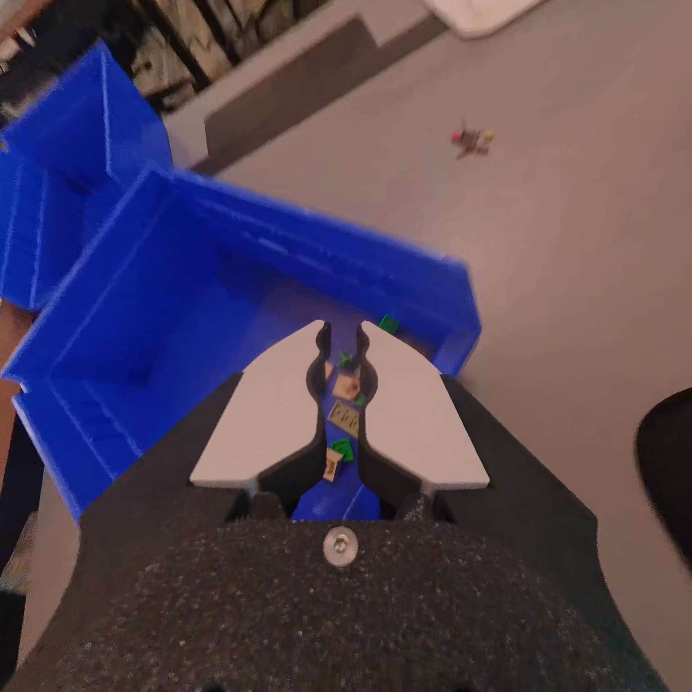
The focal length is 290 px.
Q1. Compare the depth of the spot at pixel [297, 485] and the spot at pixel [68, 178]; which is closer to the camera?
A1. the spot at pixel [297, 485]

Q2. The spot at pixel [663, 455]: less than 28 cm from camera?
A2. yes

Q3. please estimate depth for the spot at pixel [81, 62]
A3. around 38.6 cm

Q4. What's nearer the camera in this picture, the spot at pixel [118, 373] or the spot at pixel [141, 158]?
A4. the spot at pixel [118, 373]

